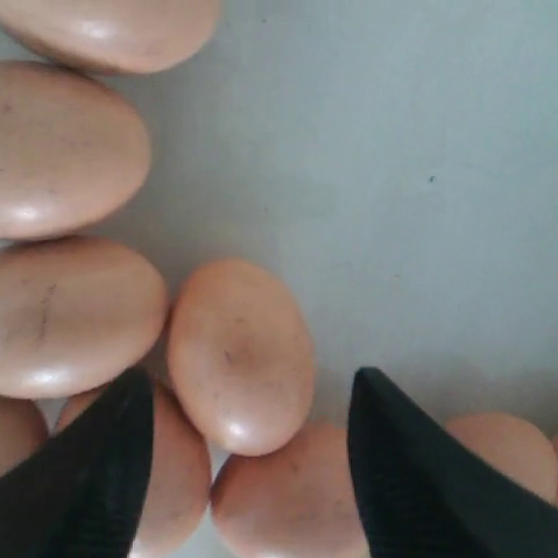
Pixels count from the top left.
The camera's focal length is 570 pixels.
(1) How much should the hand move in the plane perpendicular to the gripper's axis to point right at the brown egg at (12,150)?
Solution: left: 5.2 centimeters; up: 5.0 centimeters
